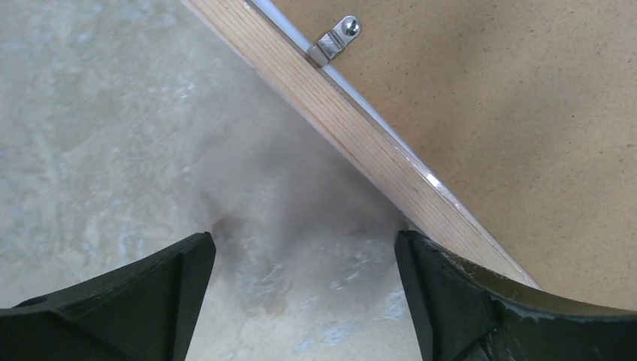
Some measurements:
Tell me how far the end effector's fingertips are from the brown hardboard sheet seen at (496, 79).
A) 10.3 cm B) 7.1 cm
A
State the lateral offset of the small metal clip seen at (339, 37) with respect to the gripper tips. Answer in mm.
right by 14 mm
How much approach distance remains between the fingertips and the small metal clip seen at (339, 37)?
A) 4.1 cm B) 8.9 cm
A
